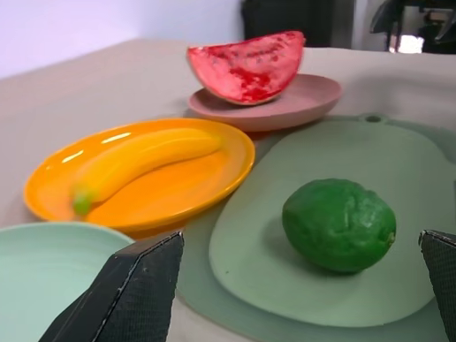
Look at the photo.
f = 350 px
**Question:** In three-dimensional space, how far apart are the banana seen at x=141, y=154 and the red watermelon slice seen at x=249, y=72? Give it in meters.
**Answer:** Roughly 0.195 m.

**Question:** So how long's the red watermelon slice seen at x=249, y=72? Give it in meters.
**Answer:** Roughly 0.133 m.

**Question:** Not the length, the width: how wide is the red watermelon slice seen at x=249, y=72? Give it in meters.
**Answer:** Roughly 0.078 m.

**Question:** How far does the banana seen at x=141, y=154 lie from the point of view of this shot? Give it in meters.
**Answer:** Roughly 0.320 m.

